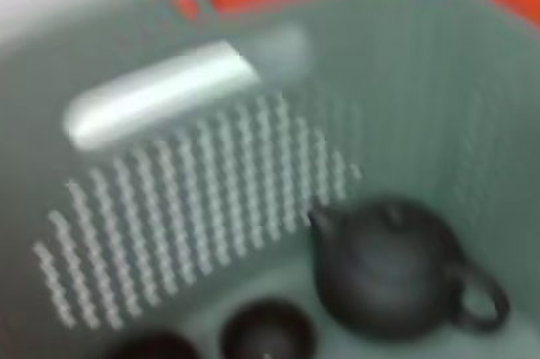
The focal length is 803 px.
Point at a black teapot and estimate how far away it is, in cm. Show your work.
Position in the image: (395, 267)
Endpoints: (315, 276), (469, 260)
Size in pixels = √((469 - 315)² + (276 - 260)²) = 155 px
Real size ≈ 8.4 cm
Depth = focal length · real size / size in pixels = 803 · 8.4 / 155 = 43.5 cm
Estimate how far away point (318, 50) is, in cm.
37.5
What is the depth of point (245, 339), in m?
0.409
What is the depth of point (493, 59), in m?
0.365
